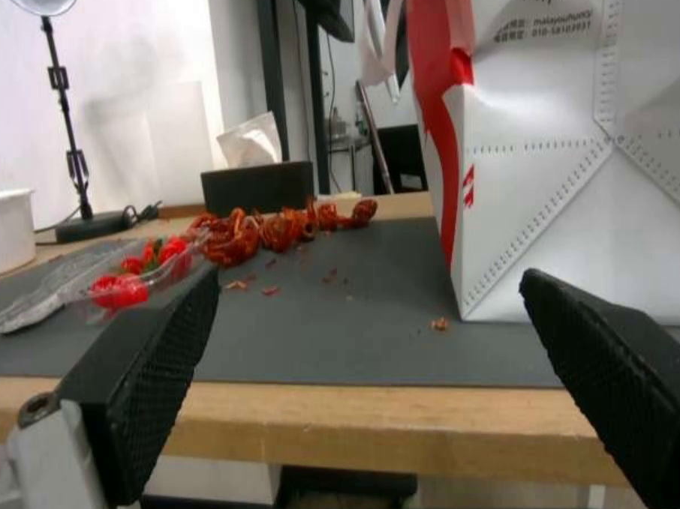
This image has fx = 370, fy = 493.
The spot at [171, 114] or the spot at [112, 408], which one's closer?

the spot at [112, 408]

The spot at [349, 158] farther than the spot at [197, 399] by?

177.2 cm

Can you tell me whether the spot at [109, 178] or the spot at [37, 431] is closer to the camera?

the spot at [37, 431]

From this vantage point, how far off is the spot at [500, 48]?

23.7 cm

How far apart are the spot at [349, 158] and the spot at [500, 48] in real space, point to point?

179.3 cm

dist the spot at [112, 408] to the spot at [171, 114]?

91.1 cm

